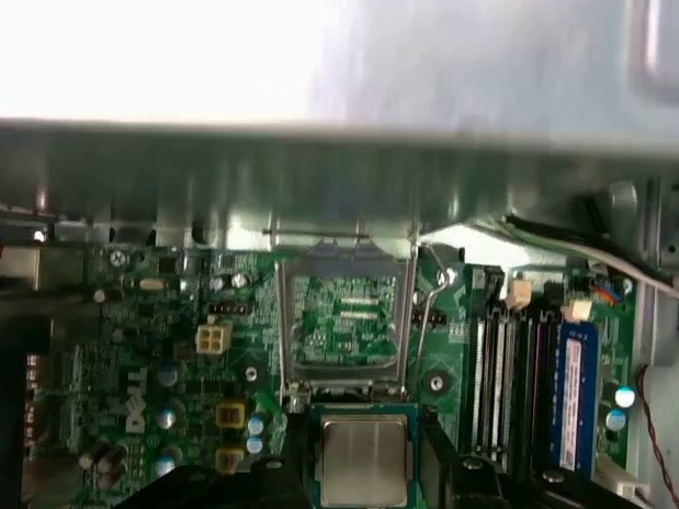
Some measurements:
### How far away does the open socket at pixel <346, 320> sit from the point where this was shot?
[a] 6.9 inches
[b] 1.6 inches
[c] 3.3 inches
a

### Who's farther from the camera here, the motherboard at pixel <151, 354> or the cpu at pixel <363, 462>?
[a] the motherboard
[b] the cpu
a

### Please report the distance between the lens and the point at <545, 295>.
[a] 6.3 inches
[b] 1.7 inches
[c] 0.8 inches
[d] 3.2 inches
a

